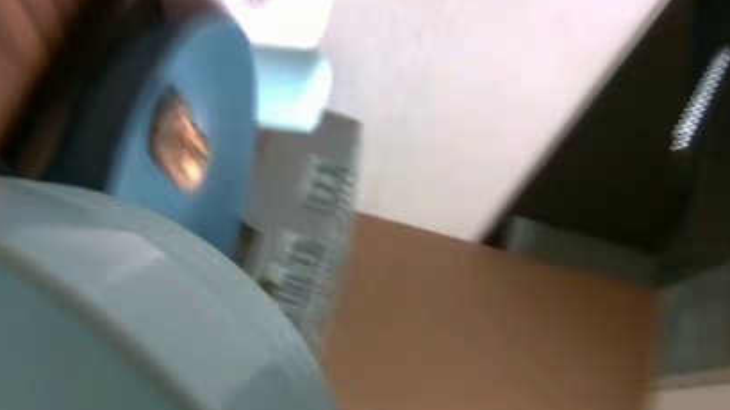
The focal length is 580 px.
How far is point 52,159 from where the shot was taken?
23.7cm

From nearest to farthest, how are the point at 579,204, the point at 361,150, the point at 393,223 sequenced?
the point at 361,150, the point at 579,204, the point at 393,223

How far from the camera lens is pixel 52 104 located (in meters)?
0.245

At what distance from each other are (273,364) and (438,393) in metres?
1.114

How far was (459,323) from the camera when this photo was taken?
118.6 centimetres

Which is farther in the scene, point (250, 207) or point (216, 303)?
point (250, 207)

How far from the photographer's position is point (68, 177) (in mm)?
234

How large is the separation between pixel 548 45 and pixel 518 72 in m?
0.060

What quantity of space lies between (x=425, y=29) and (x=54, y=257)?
2.205 feet

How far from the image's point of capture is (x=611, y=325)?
3.951 feet

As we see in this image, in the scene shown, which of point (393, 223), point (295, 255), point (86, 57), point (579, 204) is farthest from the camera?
point (393, 223)

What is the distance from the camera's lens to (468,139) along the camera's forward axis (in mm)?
896

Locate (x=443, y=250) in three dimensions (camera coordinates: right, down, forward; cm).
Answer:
(16.6, 9.9, 125.0)

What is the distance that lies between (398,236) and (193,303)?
46.66 inches

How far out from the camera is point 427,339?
1.168 m

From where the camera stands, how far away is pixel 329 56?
0.777 meters

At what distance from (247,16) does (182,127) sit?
79mm

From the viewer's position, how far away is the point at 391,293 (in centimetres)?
120.2

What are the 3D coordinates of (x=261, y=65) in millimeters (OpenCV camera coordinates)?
(-72, -96, 403)

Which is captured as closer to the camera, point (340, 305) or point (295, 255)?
point (295, 255)

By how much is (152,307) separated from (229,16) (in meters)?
0.289

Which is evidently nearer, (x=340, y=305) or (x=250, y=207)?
(x=250, y=207)

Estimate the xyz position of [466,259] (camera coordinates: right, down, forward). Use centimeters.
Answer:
(21.5, 11.8, 124.6)
